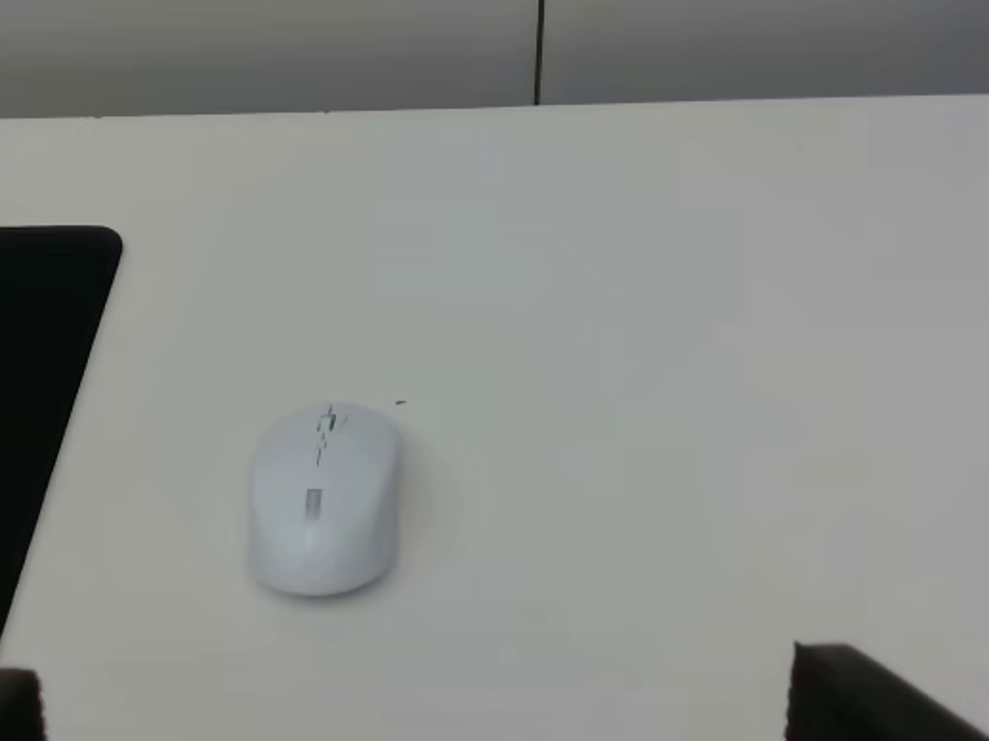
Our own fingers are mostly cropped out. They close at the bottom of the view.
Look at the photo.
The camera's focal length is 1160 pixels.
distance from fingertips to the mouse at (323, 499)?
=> approx. 12.8 in
